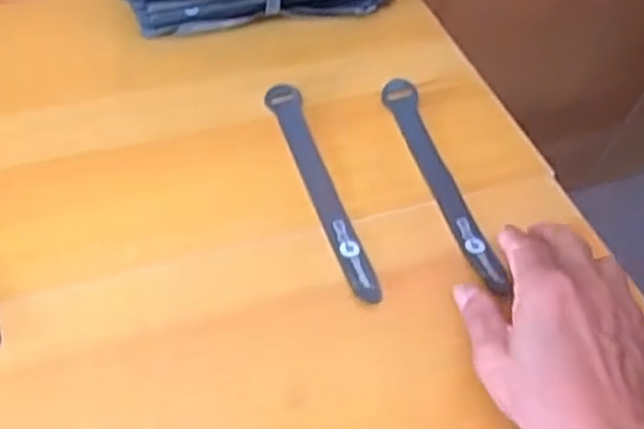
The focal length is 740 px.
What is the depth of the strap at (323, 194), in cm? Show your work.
Opposite edges: (276, 84), (376, 303)
True size ≈ 16.7 cm
Size in the image = √((376 − 276)² + (303 − 84)²) = 241 px
Distance = focal length × true size ÷ size in the image = 740 × 16.7 ÷ 241 = 51.3 cm
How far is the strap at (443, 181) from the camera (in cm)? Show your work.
Opposite edges: (391, 80), (501, 298)
True size ≈ 17.3 cm
Size in the image = √((501 − 391)² + (298 − 80)²) = 244 px
Distance = focal length × true size ÷ size in the image = 740 × 17.3 ÷ 244 = 52.5 cm
